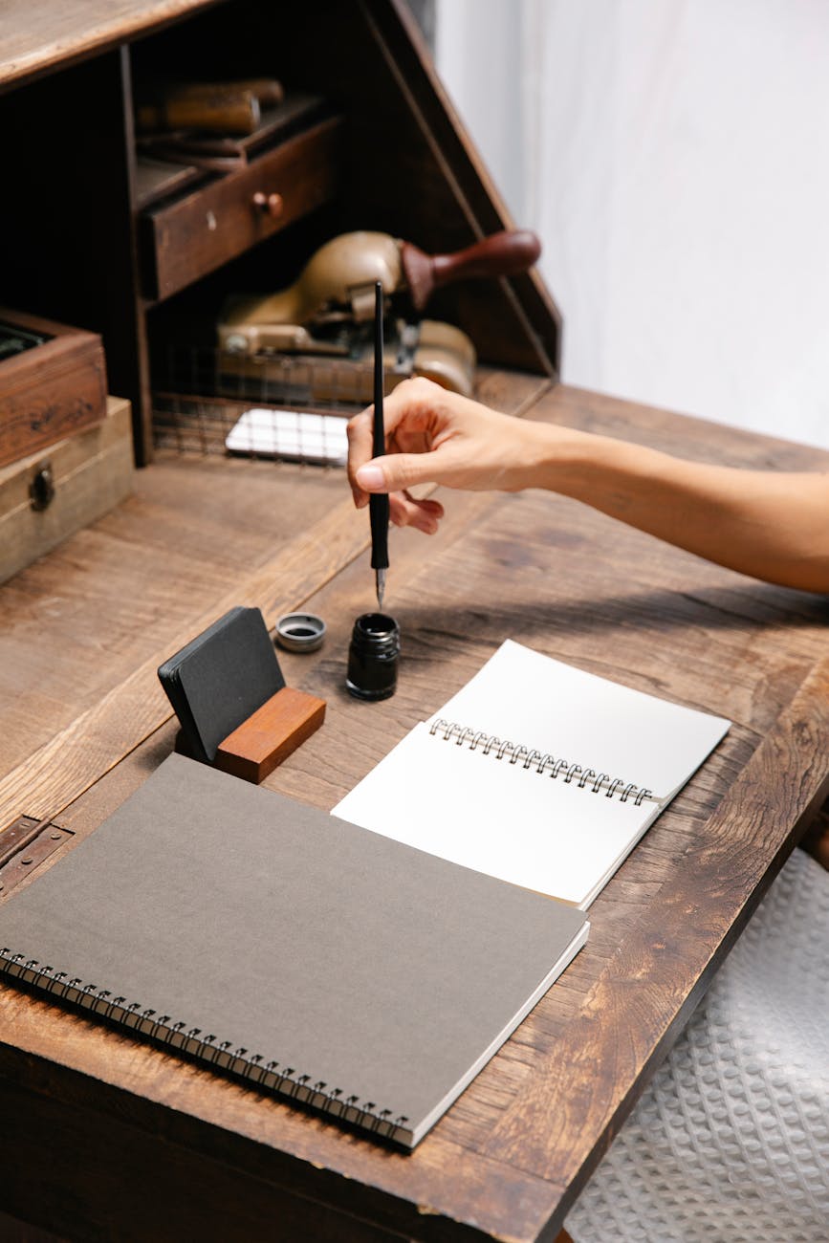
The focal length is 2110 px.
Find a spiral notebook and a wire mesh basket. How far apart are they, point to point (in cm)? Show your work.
Spiral notebook: at (534, 774), depth ≈ 108.2 cm
Wire mesh basket: at (255, 405), depth ≈ 142.5 cm
Gap in the image plane ≈ 28.1 cm
Depth gap = 142.5 - 108.2 = 34.3 cm
Distance = √(gap in the image plane² + depth gap²) = √(28.1² + 34.3²) = 44.3 cm
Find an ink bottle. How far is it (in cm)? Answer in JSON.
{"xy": [373, 657], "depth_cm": 111.5}
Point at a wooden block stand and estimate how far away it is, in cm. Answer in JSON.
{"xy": [270, 734], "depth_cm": 107.2}
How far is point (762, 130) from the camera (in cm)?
189.3
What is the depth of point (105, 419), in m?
1.304
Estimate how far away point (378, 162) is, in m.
1.503
